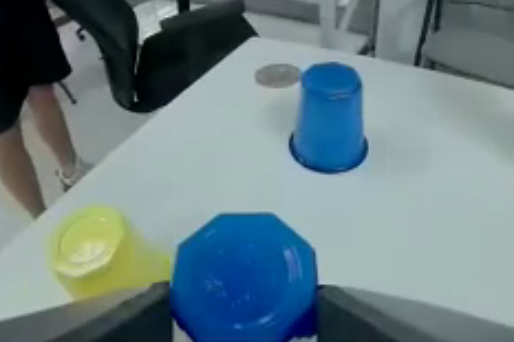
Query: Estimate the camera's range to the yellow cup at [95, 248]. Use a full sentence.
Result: The yellow cup at [95, 248] appears at a camera distance of 15.9 centimetres.
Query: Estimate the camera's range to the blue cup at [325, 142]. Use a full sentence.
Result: The blue cup at [325, 142] appears at a camera distance of 26.6 centimetres.
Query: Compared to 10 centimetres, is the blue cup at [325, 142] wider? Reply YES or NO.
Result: NO.
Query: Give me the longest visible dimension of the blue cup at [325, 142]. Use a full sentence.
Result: The object referred to as the blue cup at [325, 142] is roughly 8.9 centimetres long.
